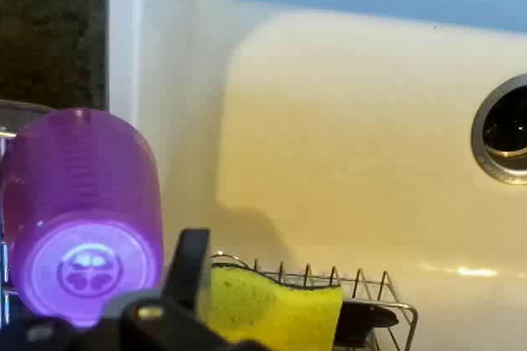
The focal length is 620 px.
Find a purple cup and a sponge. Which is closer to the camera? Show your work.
Purple cup: pixel (81, 186), depth ~ 24.1 cm
Sponge: pixel (276, 315), depth ~ 47.5 cm
Depths: 24.1 < 47.5
Closer to the camera: purple cup
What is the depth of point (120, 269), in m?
0.243
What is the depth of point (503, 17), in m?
0.564
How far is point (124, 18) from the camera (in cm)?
38.4
